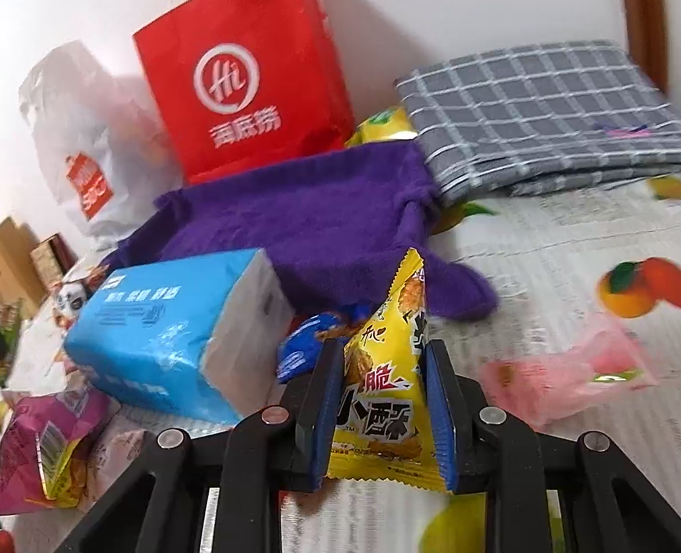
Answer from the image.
Q1. Distance of the yellow snack packet near 386,402 relative to the grey checked cloth near 541,114? Reply in plain English.
A1. It comes to 35.0 centimetres.

Q2. I need to know which is nearer the camera, the yellow snack packet near 386,402 or the spot at pixel 236,39. Reply in plain English.
A2. The yellow snack packet near 386,402, I think.

Q3. Which is the closer of the two, the purple towel near 310,222 or the spot at pixel 150,139? Reply in plain English.
A3. Closer: the purple towel near 310,222

Q4. Tell me the distance from the viewpoint to the grey checked cloth near 541,114. Reply in plain English.
A4. Roughly 29.8 centimetres from the viewpoint.

Q5. Could you tell me how far apart the spot at pixel 383,475 and the purple towel near 310,222 really are? Reply in plain English.
A5. Roughly 25.6 centimetres.

Q6. I want to know how far the spot at pixel 238,308 is from the camera. Reply in plain English.
A6. It's about 17.5 centimetres away.

Q7. Say which is nearer to the lens: the spot at pixel 383,475 or the spot at pixel 554,115. Reply in plain English.
A7. The spot at pixel 383,475 is closer to the camera.

